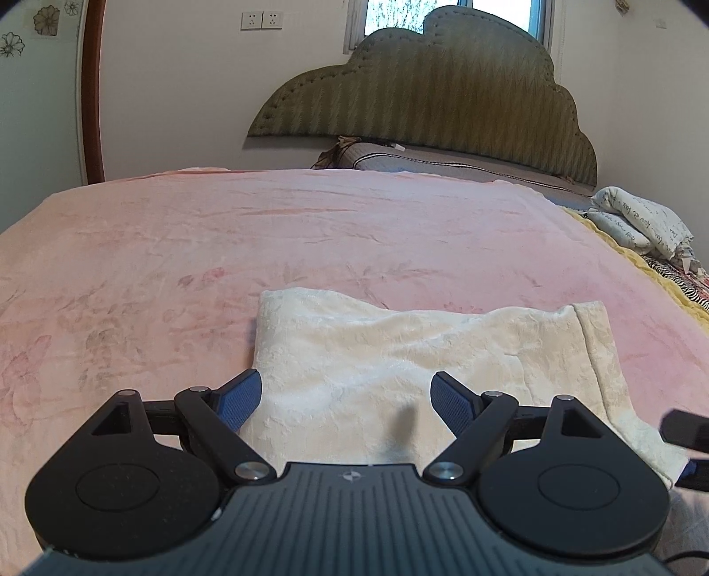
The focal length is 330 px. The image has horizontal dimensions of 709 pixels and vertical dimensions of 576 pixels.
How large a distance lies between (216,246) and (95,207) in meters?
0.30

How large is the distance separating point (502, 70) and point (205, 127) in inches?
57.85

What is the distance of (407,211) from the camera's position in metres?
0.52

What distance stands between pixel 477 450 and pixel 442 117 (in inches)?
64.12

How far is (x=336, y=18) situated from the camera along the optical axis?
105.8cm

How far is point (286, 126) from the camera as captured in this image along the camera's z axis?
126.0 cm

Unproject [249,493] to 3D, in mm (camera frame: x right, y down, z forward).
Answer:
(-20, 38, 55)

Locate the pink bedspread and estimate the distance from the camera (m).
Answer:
[222,248], 0.354 m

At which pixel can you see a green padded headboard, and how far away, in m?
(443, 98), 1.306 m

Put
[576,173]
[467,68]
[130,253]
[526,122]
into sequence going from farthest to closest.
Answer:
[576,173]
[526,122]
[467,68]
[130,253]

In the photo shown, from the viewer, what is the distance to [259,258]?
34.6cm

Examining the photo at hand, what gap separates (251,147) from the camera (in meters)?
1.32

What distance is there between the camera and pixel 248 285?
12.08 inches

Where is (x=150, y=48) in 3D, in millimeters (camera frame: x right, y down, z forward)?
(-878, -1098, 932)

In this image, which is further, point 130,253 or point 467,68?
point 467,68

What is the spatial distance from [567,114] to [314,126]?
4.981ft

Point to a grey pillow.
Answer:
(421,160)

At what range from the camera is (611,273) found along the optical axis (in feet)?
1.50

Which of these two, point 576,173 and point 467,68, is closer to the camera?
point 467,68

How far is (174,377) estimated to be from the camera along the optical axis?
200mm
